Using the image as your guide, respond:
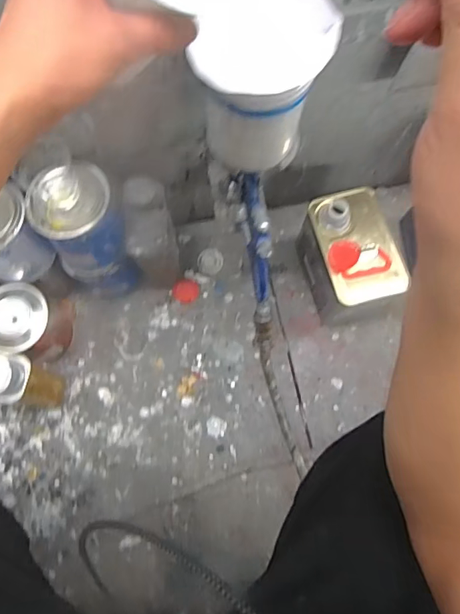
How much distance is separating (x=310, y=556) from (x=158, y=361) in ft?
1.45

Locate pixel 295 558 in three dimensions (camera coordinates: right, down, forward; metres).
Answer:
(0.056, 0.219, 0.444)

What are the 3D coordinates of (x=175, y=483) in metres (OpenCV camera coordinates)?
(-0.086, 0.272, 0.768)

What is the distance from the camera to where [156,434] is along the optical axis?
30.93 inches

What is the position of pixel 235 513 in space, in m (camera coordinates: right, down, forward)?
(0.007, 0.318, 0.773)

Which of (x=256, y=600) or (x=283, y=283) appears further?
(x=283, y=283)

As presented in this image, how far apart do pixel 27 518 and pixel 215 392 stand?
34.8 cm

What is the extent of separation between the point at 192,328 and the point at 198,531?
12.35 inches

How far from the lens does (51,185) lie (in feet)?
1.90

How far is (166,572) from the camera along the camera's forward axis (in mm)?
748

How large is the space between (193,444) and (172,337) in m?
0.18

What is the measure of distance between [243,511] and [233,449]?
3.60 inches

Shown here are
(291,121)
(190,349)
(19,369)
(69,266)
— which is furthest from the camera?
(190,349)

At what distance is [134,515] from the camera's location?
75.7 centimetres

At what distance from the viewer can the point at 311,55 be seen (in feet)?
1.11

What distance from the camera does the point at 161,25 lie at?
0.852ft

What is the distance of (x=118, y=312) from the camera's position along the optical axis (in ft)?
2.72

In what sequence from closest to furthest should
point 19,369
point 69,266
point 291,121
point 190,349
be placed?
point 291,121, point 19,369, point 69,266, point 190,349

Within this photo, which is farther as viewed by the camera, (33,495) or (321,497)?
(33,495)

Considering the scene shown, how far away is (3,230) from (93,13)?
0.42 m

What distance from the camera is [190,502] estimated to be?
30.09 inches

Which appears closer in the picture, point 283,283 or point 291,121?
point 291,121

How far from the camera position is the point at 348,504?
42.7cm
